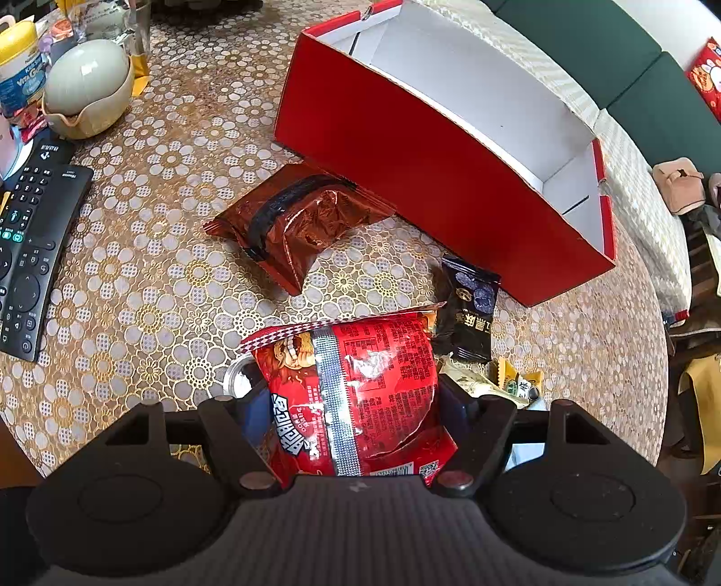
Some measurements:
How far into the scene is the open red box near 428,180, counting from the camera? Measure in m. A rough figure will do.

0.22 m

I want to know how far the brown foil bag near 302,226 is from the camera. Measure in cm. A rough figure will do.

19 cm

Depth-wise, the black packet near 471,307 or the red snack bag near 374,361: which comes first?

the red snack bag

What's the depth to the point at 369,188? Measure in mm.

260 mm

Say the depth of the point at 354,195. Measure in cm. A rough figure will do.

21 cm

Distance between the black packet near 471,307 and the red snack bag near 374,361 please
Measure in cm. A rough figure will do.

13 cm

